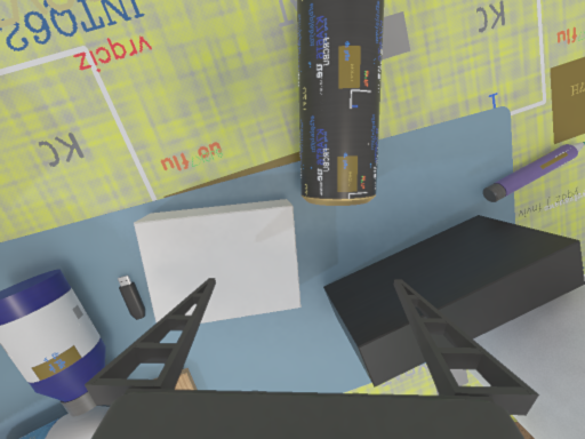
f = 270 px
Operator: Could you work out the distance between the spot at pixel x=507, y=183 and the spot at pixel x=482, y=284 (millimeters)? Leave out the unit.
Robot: 114
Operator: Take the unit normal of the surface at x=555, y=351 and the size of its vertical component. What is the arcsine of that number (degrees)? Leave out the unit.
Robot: 1
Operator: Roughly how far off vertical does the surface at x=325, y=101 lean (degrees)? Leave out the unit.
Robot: 54
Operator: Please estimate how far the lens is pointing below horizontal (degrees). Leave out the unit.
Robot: 74
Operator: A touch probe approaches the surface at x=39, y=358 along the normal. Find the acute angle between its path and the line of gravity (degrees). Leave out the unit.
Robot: 12
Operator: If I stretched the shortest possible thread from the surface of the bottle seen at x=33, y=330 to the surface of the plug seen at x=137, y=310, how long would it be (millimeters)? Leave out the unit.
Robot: 24
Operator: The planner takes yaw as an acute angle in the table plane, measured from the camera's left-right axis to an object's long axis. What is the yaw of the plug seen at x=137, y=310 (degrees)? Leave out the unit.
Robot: 77
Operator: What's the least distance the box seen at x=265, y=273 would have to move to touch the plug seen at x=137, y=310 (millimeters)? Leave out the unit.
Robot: 18
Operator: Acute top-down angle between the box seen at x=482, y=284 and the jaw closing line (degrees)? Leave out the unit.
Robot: 22
